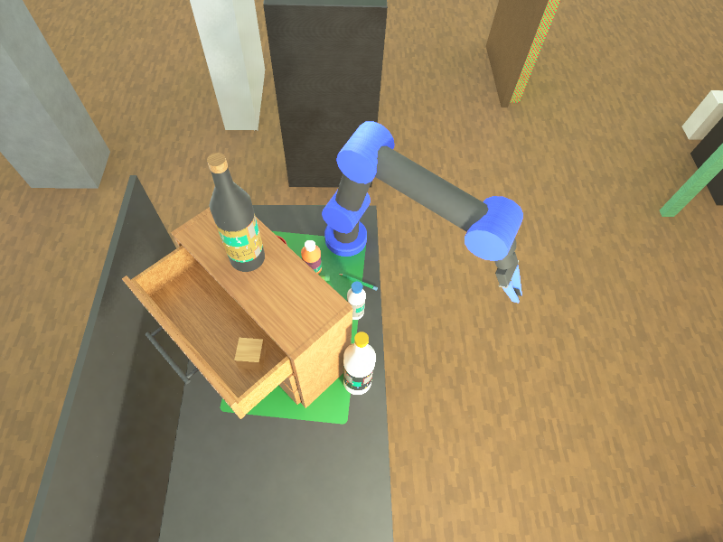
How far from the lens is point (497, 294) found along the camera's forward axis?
248.5 cm

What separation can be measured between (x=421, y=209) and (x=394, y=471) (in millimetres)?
1429

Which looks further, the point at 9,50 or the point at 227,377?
the point at 9,50

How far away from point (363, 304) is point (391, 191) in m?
1.61

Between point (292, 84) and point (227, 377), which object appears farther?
point (292, 84)

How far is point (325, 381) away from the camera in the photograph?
120.8cm

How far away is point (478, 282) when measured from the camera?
8.266 feet

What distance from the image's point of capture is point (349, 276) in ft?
4.68

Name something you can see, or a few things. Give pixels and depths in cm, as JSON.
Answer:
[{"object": "block", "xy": [250, 353], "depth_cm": 99.0}, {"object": "bottle", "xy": [312, 256], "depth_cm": 135.0}]

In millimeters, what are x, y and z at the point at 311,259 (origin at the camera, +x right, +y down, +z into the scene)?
(-143, -32, 1355)

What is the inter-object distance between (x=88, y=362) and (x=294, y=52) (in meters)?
1.50

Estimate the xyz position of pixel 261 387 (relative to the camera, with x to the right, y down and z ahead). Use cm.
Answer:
(-20.0, 23.4, 94.8)

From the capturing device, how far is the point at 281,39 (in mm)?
1982

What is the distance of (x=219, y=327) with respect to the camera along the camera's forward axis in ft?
3.52

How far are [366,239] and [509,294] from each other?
467 mm

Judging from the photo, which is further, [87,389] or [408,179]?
[87,389]

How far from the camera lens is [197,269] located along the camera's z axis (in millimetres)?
1145

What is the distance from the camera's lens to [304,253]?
1354 mm
